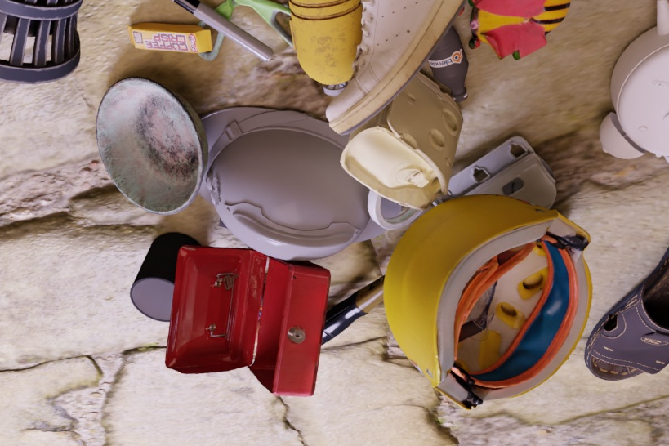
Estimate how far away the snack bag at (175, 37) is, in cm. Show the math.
Edges: (129, 35), (212, 39)
Physical span ≈ 8.7 cm
Span in the image = √((212 - 129)² + (39 - 35)²) = 83 px
Focal length ≈ 750 px
Distance from the camera = focal length × physical span / span in the image = 750 × 8.7 / 83 = 78.6 cm
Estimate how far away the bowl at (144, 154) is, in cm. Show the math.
Edges: (150, 80), (150, 212)
Physical span ≈ 14.8 cm
Span in the image = 212 - 80 = 132 px
Distance from the camera = focal length × physical span / span in the image = 750 × 14.8 / 132 = 84.1 cm
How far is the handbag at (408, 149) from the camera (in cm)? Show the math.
Edges: (367, 187), (457, 104)
Physical span ≈ 12.4 cm
Span in the image = √((457 - 367)² + (187 - 104)²) = 122 px
Distance from the camera = focal length × physical span / span in the image = 750 × 12.4 / 122 = 76.2 cm
